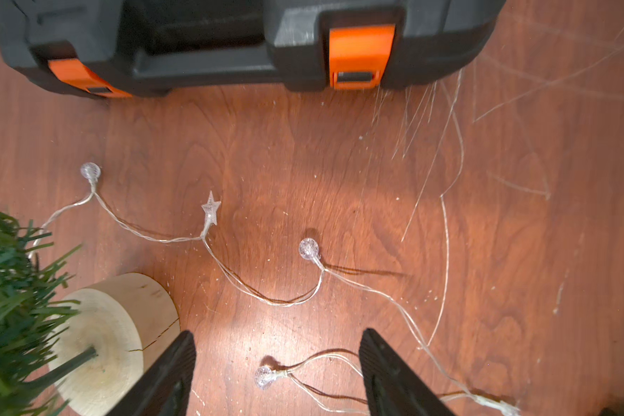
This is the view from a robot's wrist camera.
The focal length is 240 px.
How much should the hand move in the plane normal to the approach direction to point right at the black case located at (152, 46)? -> The sideways and vertical offset from the gripper's axis to the black case located at (152, 46) is 10.4 cm to the left and 11.1 cm up.
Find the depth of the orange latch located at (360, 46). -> Somewhere near 13.3 cm.
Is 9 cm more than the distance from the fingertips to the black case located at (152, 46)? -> Nope
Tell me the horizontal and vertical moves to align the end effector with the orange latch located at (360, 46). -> 4.4 cm to the right and 10.4 cm up, then it's aligned.
